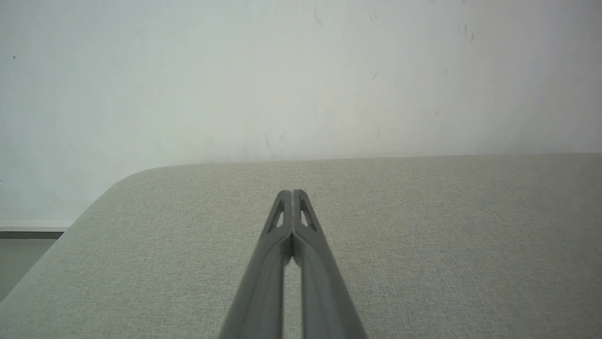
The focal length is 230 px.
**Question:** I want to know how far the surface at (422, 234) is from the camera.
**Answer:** About 25.9 cm.

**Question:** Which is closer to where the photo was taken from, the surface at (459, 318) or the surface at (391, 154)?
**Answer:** The surface at (459, 318).

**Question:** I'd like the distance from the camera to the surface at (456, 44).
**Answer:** About 43.2 cm.

